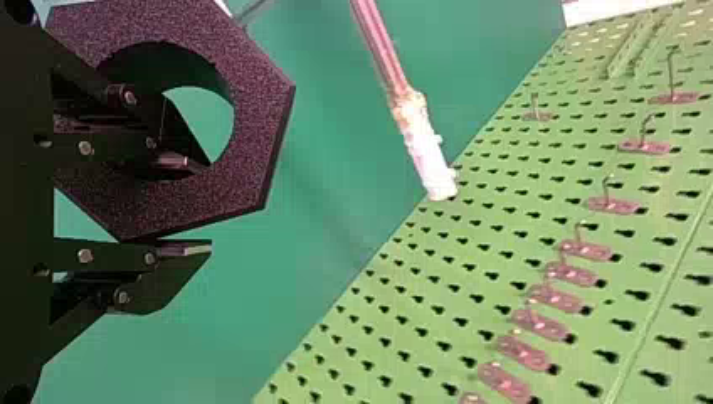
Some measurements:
- From where the camera stands, is the point at (305, 162) or the point at (510, 312) closer?
- the point at (510, 312)
- Depth-wise, the point at (389, 130) or the point at (666, 276): which comes first?
- the point at (666, 276)
- If I'm looking through this camera, how far away is the point at (639, 78)?
- 79.8cm
- Could you work out the distance between the point at (510, 312) and the point at (305, 162)?
- 44.7cm
- Need depth of the point at (212, 295) from the camera.
- 65.1cm
